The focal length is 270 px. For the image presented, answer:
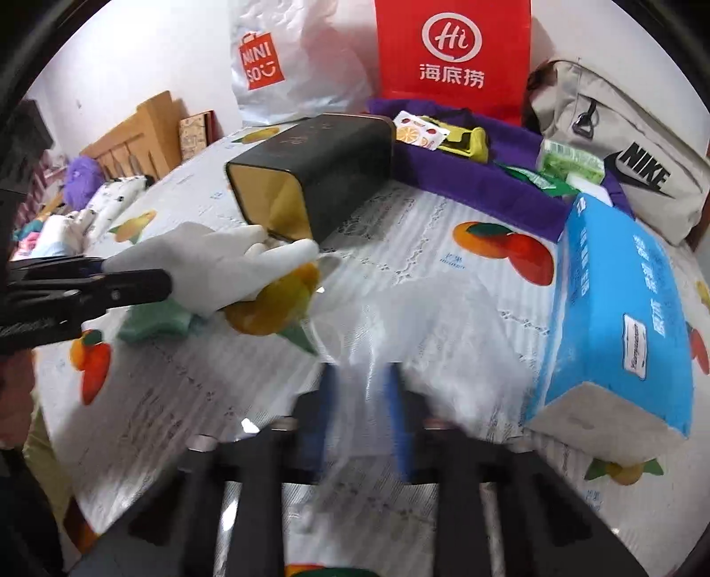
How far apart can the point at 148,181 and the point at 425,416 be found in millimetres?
1275

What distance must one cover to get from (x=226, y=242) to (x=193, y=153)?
0.80 meters

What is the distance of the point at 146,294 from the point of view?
0.11 metres

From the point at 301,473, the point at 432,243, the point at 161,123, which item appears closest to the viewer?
the point at 301,473

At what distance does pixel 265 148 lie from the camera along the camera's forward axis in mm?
163

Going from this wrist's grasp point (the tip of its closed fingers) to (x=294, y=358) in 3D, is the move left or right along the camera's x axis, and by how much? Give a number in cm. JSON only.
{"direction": "left", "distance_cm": 3.5}

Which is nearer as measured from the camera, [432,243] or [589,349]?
[589,349]

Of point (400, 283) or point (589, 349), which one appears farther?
point (400, 283)

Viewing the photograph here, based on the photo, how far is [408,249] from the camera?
0.597 feet

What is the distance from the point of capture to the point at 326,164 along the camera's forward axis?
5.92 inches

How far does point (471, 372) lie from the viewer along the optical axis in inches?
5.00

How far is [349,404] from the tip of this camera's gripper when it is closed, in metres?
0.01

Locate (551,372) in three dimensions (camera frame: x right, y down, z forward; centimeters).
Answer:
(8.7, 3.2, 10.0)

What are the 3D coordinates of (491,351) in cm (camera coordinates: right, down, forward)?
(7.0, 2.6, 13.3)

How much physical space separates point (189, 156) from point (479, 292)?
0.93 metres

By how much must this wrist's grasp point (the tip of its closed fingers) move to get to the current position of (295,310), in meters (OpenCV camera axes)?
(-0.039, -0.031, 0.025)

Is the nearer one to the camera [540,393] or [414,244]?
[540,393]

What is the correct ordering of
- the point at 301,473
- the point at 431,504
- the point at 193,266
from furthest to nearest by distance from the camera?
the point at 193,266, the point at 431,504, the point at 301,473

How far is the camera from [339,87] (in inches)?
12.75

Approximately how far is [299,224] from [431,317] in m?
0.10

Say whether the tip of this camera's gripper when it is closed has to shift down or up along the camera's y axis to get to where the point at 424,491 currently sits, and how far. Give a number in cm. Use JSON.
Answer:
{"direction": "down", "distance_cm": 4.4}

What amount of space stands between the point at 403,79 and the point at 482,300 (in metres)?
0.38

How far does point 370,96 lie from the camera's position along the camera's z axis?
0.36 m

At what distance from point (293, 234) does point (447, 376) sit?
0.441ft

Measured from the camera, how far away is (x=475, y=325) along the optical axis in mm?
144

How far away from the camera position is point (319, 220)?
0.559 feet

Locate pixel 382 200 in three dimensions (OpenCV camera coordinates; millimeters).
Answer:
(18, -85, 218)
